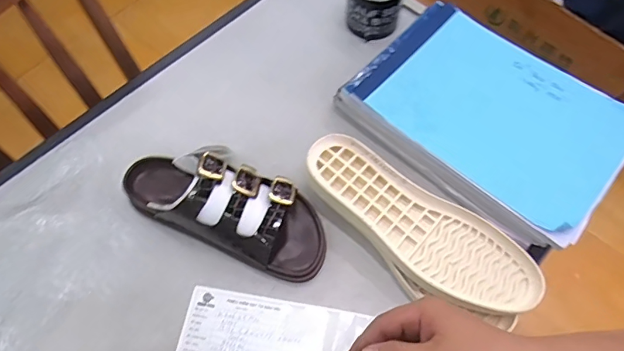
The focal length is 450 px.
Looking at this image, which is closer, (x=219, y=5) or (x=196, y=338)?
(x=196, y=338)

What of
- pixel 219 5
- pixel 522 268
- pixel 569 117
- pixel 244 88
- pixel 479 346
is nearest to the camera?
pixel 479 346

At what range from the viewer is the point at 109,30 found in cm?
66.2

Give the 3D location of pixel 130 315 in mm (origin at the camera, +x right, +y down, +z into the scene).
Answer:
(-198, 152, 492)

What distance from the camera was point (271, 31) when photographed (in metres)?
0.67

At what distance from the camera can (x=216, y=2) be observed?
164.1cm

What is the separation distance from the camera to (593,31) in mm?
1052

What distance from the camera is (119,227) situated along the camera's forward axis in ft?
1.75

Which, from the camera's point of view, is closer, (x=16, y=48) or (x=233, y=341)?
(x=233, y=341)

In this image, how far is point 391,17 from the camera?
2.072ft

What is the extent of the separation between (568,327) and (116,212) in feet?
3.78

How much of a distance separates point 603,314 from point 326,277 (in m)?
1.04

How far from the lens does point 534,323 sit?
1.15 m

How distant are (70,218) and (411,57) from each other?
1.512 feet

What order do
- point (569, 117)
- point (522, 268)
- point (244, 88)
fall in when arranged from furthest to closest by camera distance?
point (244, 88) > point (569, 117) > point (522, 268)

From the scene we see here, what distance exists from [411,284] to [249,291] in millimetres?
179

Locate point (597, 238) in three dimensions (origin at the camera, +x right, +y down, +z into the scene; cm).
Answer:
(80.0, 17.8, 126.6)

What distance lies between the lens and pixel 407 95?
0.56 metres

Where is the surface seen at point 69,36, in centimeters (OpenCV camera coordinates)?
(-34.3, -19.7, 64.0)

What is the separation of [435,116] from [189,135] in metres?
0.32

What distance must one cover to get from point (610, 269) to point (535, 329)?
0.29 meters

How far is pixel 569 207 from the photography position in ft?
1.60

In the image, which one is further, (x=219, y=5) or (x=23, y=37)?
(x=219, y=5)
